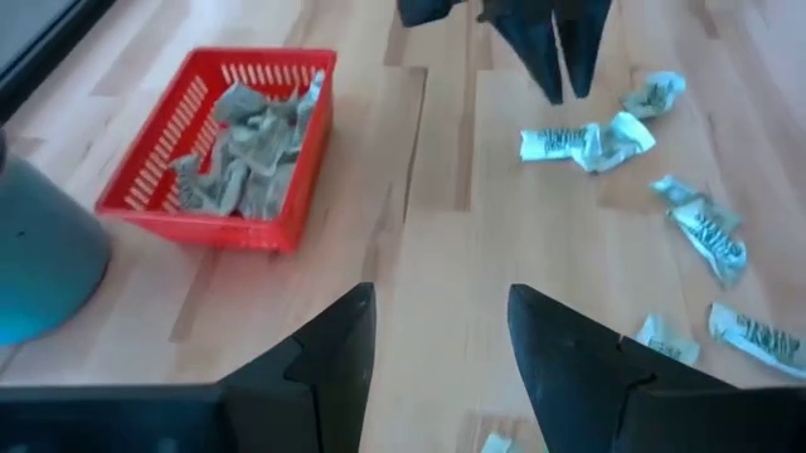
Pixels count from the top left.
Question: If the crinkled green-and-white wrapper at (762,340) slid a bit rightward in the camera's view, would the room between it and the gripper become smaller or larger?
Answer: larger

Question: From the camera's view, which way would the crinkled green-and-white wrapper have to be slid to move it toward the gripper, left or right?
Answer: left

